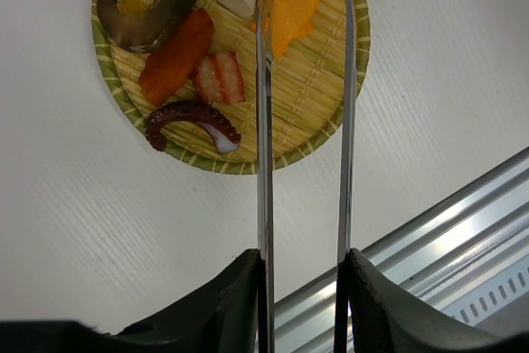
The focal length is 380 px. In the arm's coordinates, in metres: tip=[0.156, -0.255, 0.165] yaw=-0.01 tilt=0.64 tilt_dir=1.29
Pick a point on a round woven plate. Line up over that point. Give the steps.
Round woven plate: at (308, 76)
Spot straight below the gripper: (266, 185)
Offset right in the image ≈ 0.031 m
Offset up in the image ≈ 0.079 m
Image right, in the arm's axes = (cos(yaw), sin(yaw)) = (cos(-0.01), sin(-0.01)) = (1.000, -0.010)
Image up, in the arm's axes = (-sin(yaw), cos(yaw)) = (0.010, 1.000)
Move = offset right * image right + offset up * image up = 0.031 * (1.000, -0.010) + 0.079 * (0.010, 1.000) = (0.032, 0.079) m
Goal = tip + move = (0.156, -0.255) + (0.032, 0.079) = (0.188, -0.176) m
Distance to move = sqrt(0.032^2 + 0.079^2) = 0.085 m
Lined up before moving (within 0.02 m)? 0.085 >= 0.02, so no
